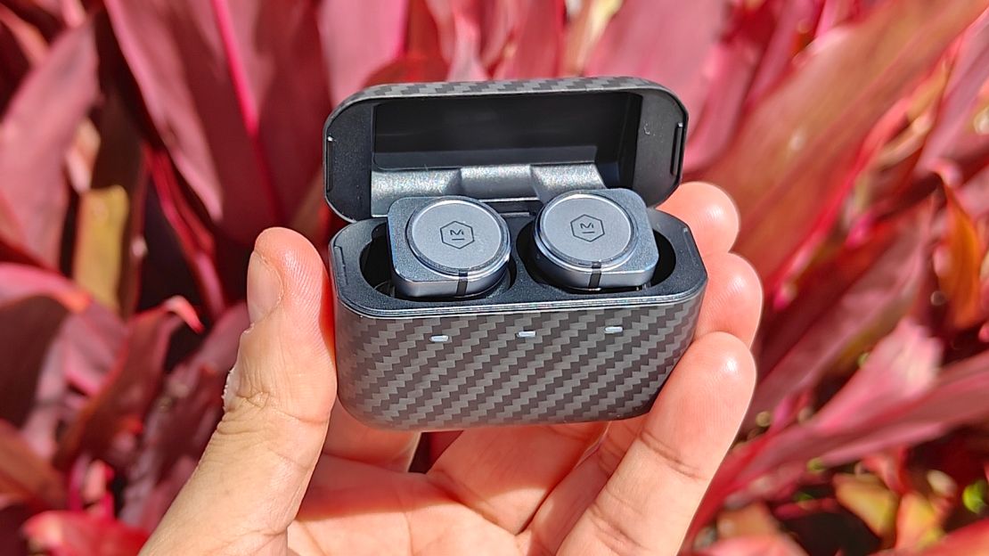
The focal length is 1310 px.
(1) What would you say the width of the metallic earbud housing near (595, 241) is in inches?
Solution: ~1.0 inches.
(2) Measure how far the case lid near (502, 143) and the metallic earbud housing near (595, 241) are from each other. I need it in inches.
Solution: ~1.4 inches.
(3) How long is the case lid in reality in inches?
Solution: ~2.9 inches.
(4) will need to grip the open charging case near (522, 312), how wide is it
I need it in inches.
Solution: ~2.9 inches.
